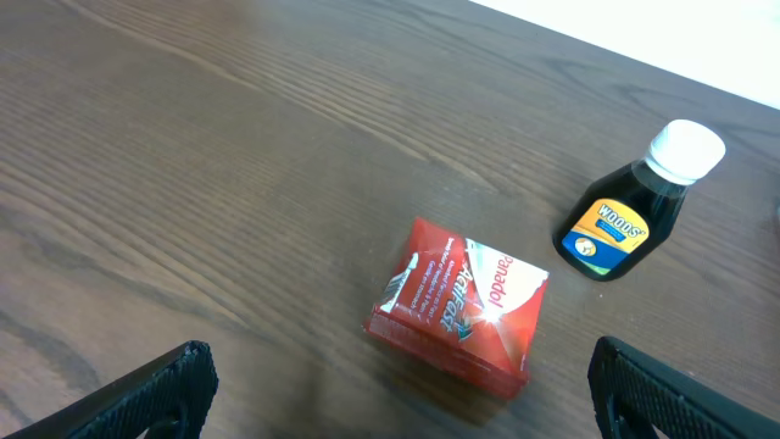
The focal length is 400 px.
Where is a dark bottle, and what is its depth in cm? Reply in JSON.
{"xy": [618, 223], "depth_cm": 23.4}
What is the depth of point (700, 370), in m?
0.242
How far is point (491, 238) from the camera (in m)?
0.281
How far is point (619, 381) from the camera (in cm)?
7.7
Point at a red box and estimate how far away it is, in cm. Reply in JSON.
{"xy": [456, 309], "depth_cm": 20.3}
